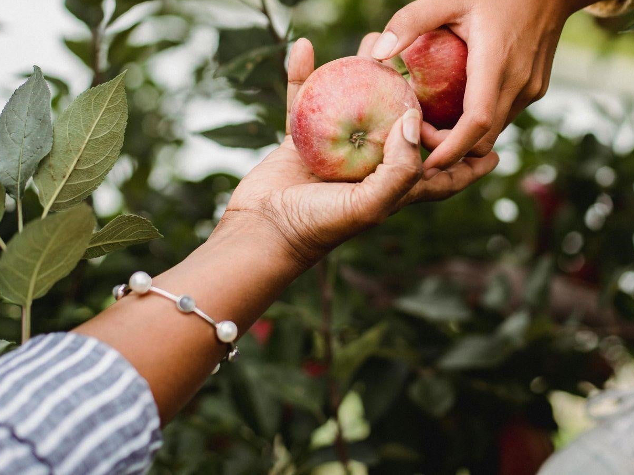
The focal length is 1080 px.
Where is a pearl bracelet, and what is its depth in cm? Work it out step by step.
Position in the image: (185, 306)
Edge pixels: (130, 279), (238, 346)
Apparent size = sqrt((238 - 130)**2 + (346 - 279)**2) = 127 px
Physical size ~ 5.6 cm
Distance from the camera = focal length * physical size / apparent size = 1080 * 5.6 / 127 = 47.6 cm
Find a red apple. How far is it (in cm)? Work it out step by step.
Position in the image: (347, 117)
Edge pixels: (310, 170), (382, 64)
Apparent size = sqrt((382 - 310)**2 + (170 - 64)**2) = 128 px
Physical size ~ 6.9 cm
Distance from the camera = focal length * physical size / apparent size = 1080 * 6.9 / 128 = 58.2 cm
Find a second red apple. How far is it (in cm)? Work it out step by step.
Position in the image: (437, 75)
Edge pixels: (433, 30), (443, 129)
Apparent size = sqrt((443 - 433)**2 + (129 - 30)**2) = 100 px
Physical size ~ 5.5 cm
Distance from the camera = focal length * physical size / apparent size = 1080 * 5.5 / 100 = 59.4 cm
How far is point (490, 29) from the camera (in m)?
0.525
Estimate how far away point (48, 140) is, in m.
0.489
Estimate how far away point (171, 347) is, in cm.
46.6
